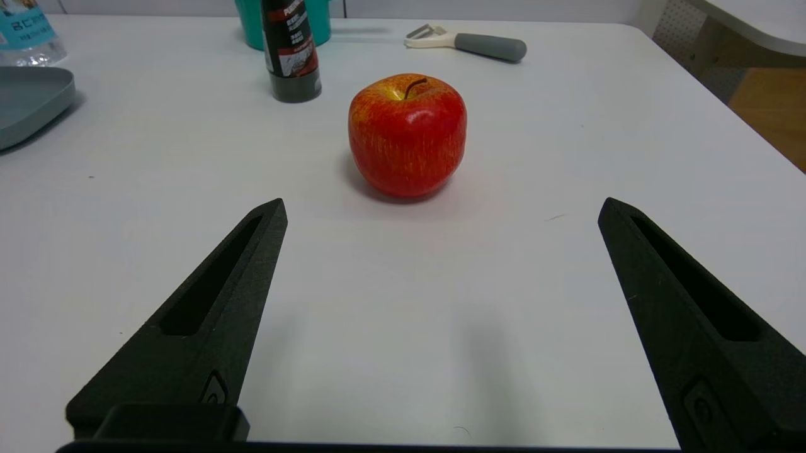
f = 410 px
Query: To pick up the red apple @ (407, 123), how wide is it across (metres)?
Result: 0.073 metres.
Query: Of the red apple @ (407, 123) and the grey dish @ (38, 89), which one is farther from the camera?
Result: The grey dish.
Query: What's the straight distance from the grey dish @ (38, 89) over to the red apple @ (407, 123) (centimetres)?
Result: 40.1 centimetres.
